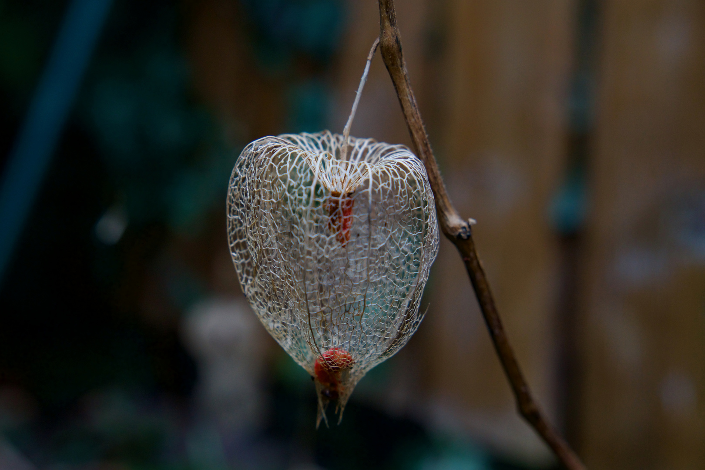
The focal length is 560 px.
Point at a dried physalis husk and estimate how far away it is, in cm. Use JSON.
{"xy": [334, 250], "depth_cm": 10.0}
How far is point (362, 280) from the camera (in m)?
0.100
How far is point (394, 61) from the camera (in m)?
0.089
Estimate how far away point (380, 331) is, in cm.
10.4
